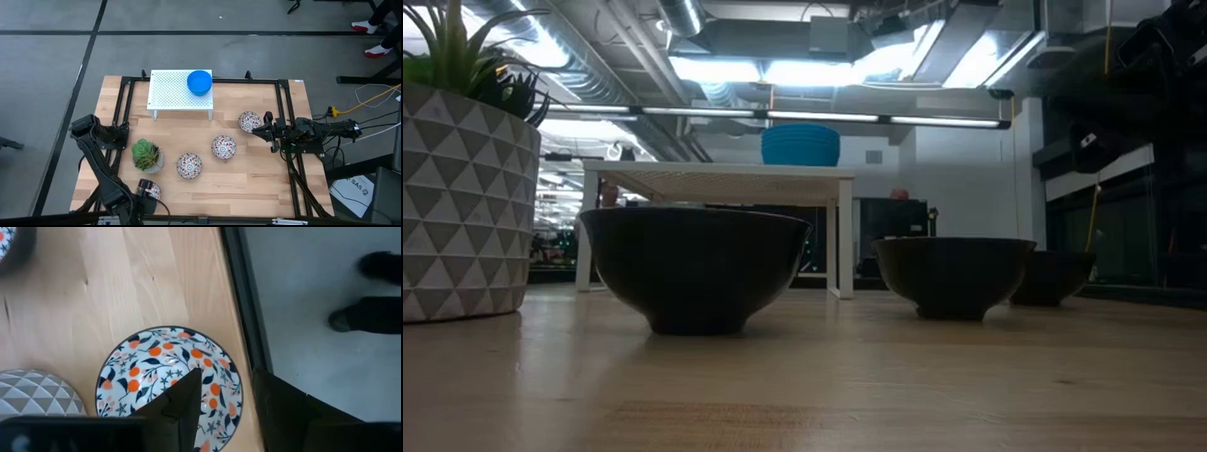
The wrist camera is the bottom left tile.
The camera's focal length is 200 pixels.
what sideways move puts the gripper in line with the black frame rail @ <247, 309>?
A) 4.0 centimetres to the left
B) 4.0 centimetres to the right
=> B) 4.0 centimetres to the right
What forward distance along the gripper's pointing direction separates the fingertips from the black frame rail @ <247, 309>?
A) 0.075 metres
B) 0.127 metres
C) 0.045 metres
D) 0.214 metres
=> B) 0.127 metres
